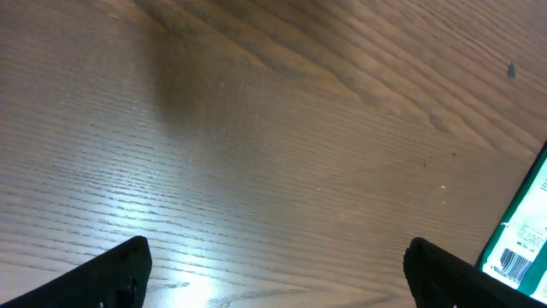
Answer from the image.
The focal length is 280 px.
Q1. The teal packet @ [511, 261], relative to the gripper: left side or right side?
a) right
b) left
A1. a) right

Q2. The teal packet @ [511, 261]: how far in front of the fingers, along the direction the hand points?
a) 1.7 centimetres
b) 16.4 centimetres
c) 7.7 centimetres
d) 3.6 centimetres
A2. b) 16.4 centimetres

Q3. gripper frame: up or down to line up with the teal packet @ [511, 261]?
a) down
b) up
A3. a) down

